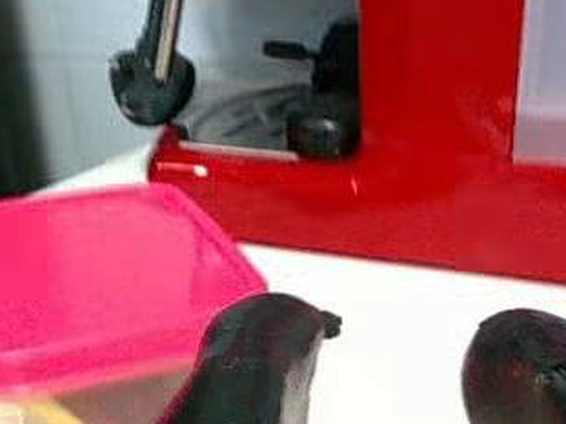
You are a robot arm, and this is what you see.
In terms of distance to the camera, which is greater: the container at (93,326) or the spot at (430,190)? spot at (430,190)
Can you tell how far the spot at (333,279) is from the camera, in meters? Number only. 0.327
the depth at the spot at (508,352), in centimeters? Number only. 8.5
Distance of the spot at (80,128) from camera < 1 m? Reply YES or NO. YES
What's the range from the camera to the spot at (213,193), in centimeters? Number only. 36.1
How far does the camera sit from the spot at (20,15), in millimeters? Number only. 686
